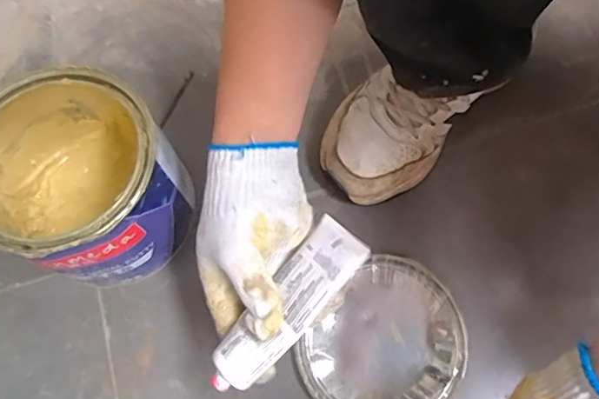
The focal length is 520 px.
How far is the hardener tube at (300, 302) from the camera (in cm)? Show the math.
Opposite edges: (349, 231), (220, 390)
Physical span ≈ 15.0 cm
Apparent span = sqrt((349 - 220)^2 + (390 - 231)^2) = 205 px
Distance = focal length * physical span / apparent span = 520 * 15.0 / 205 = 38.0 cm
